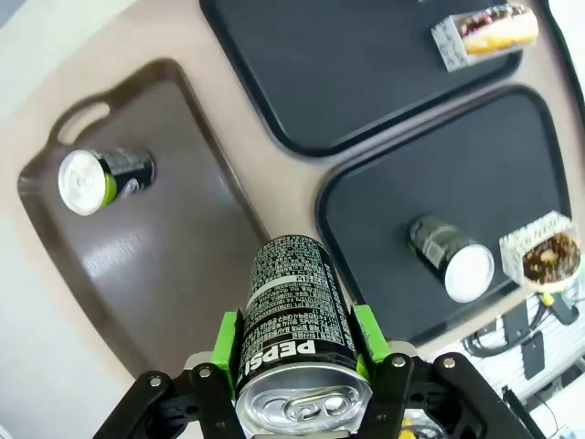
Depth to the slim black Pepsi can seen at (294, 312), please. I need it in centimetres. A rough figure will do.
The slim black Pepsi can seen at (294, 312) lies at roughly 12 centimetres from the camera.

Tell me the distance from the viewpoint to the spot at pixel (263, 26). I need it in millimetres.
The estimated depth of the spot at pixel (263, 26) from the camera is 298 millimetres.

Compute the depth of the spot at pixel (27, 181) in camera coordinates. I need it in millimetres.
The depth of the spot at pixel (27, 181) is 331 millimetres.

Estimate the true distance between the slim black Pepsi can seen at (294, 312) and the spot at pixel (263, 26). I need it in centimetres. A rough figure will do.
A string stretched from the slim black Pepsi can seen at (294, 312) to the spot at pixel (263, 26) would measure 31 centimetres.

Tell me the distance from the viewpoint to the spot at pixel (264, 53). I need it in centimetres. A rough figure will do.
From where the picture was taken, the spot at pixel (264, 53) is about 31 centimetres away.

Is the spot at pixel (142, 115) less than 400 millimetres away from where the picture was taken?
yes

